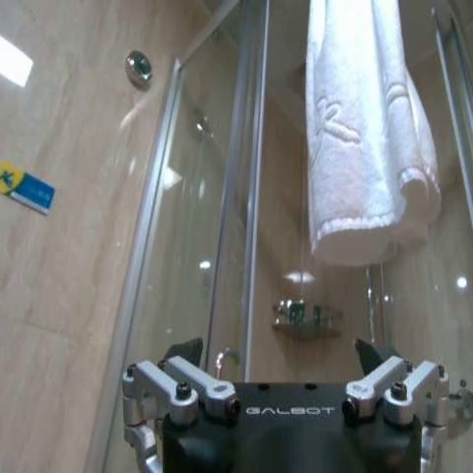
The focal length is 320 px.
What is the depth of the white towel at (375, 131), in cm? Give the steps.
True span ≈ 20.3 cm
Edges: (308, 133), (430, 130)
Apparent span = √((430 - 308)² + (133 - 130)²) = 122 px
Depth = focal length · true span / apparent span = 320 · 20.3 / 122 = 53.2 cm
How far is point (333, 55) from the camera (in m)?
0.603
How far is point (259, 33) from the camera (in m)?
0.906
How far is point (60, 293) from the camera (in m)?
0.792
